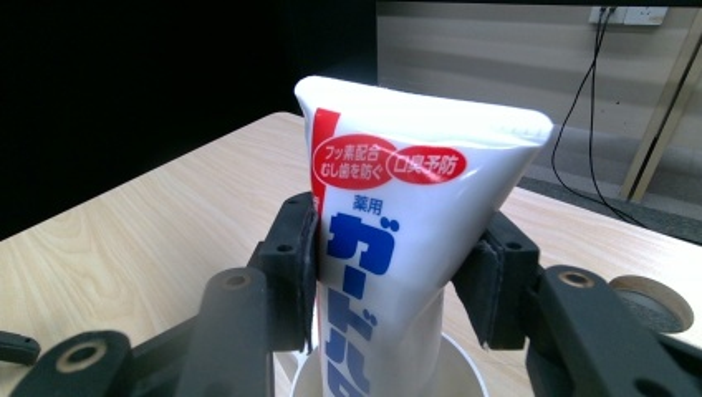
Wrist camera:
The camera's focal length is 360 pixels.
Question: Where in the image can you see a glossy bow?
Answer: I don't see any glossy bow in this image.

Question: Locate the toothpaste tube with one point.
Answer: (398, 248)

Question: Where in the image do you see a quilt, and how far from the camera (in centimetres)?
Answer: There isn't a quilt in this view.

